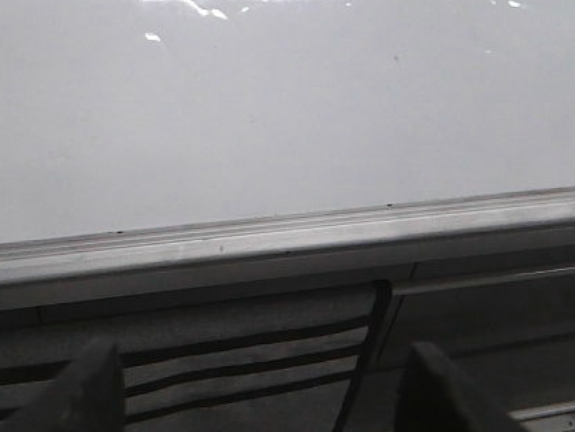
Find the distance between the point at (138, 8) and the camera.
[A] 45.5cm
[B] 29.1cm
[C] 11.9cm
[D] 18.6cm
B
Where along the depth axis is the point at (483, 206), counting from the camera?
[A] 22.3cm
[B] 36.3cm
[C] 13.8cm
B
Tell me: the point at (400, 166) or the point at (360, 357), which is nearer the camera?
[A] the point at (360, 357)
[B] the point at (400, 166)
B
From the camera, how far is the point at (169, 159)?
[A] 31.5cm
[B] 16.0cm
A
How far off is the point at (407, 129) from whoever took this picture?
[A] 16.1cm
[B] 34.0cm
B
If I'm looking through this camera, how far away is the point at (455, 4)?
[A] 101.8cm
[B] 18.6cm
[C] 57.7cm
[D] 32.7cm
D
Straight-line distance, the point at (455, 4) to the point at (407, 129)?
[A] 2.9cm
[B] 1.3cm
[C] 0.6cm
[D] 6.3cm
D
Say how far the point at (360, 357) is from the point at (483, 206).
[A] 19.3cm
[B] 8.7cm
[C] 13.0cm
A
